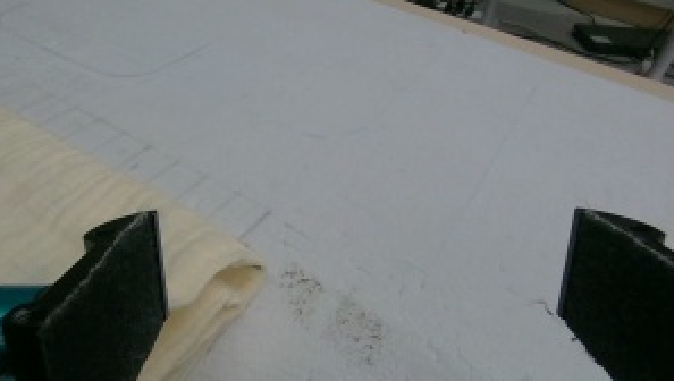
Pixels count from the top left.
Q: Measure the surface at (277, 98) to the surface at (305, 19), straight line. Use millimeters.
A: 119 millimeters
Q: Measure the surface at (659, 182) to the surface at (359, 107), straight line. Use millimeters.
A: 174 millimeters
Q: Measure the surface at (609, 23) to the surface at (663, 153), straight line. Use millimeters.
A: 2199 millimeters
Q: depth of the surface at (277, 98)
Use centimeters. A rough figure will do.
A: 30 centimeters
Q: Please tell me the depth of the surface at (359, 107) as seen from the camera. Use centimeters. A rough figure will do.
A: 31 centimeters
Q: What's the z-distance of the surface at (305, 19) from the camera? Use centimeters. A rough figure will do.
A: 39 centimeters
